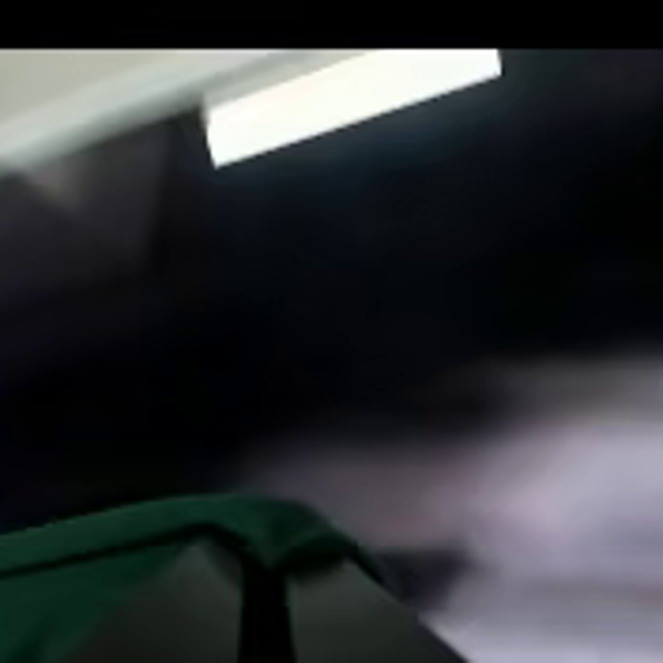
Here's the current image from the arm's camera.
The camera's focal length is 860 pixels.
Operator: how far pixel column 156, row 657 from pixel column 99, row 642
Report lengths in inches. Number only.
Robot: 0.3
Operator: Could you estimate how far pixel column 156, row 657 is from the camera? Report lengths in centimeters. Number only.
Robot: 9.9
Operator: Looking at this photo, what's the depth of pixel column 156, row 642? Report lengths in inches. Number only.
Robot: 4.0
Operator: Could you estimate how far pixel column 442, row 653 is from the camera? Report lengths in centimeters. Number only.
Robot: 10.2
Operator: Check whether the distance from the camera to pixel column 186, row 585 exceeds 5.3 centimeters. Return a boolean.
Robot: true
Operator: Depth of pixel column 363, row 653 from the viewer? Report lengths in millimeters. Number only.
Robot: 103
